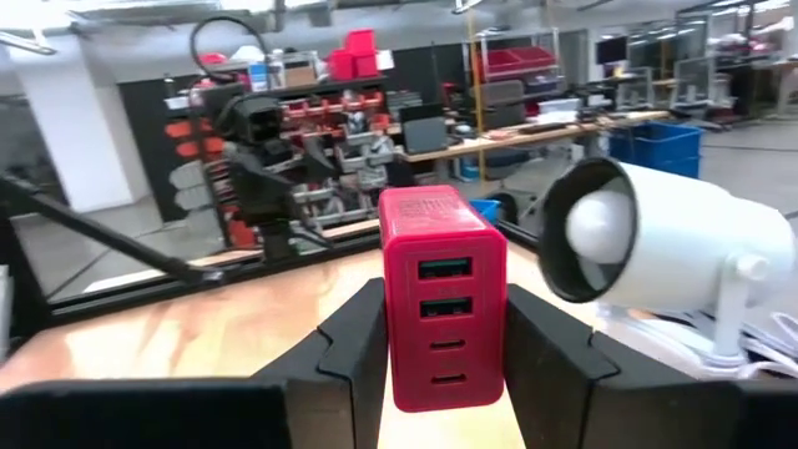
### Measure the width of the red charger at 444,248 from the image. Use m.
0.03 metres

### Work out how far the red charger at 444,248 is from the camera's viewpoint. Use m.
0.09 metres

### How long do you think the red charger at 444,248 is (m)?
0.06 metres

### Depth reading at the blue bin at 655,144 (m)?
2.81 metres

